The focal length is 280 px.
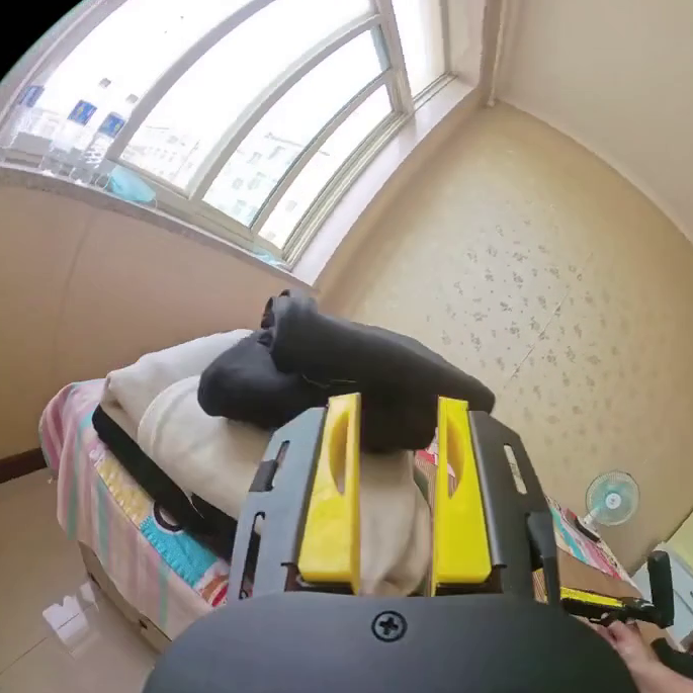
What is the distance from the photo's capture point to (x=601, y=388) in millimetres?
1503

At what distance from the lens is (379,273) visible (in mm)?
2191

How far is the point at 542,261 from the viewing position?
170.9 centimetres

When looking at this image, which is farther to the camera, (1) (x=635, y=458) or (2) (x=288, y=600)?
(1) (x=635, y=458)

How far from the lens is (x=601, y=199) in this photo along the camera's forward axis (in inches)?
60.56

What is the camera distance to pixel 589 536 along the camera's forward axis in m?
1.134

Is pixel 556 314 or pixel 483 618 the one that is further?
pixel 556 314

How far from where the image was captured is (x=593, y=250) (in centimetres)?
156.9

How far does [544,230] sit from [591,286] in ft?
1.773

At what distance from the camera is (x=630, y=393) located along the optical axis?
1407 mm

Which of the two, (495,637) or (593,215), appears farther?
(593,215)

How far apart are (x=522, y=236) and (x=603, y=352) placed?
3.417 ft

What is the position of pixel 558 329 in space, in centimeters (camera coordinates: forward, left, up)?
(164.6, -146.0, 18.4)

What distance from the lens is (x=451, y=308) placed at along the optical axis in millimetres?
1939

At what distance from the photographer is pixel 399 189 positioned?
7.220ft

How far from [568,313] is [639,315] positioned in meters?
0.656

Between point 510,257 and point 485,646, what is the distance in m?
2.210

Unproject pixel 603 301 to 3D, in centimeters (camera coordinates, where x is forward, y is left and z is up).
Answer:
(153.0, -181.4, 42.8)

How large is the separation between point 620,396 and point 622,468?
0.606m

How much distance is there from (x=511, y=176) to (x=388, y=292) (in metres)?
1.364

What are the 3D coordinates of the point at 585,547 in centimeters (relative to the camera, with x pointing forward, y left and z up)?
(96.6, -135.3, -111.8)
